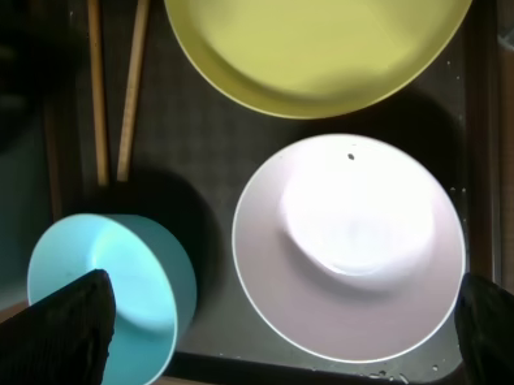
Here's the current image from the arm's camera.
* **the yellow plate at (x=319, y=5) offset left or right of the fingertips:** 2.2 cm right
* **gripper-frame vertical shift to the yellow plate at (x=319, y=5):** 4.7 cm up
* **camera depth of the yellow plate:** 25.3 cm
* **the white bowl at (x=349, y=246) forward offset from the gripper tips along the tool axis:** 14.1 cm
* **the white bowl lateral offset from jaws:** 4.2 cm right
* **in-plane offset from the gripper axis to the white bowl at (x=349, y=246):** 4.2 cm right, 8.8 cm down
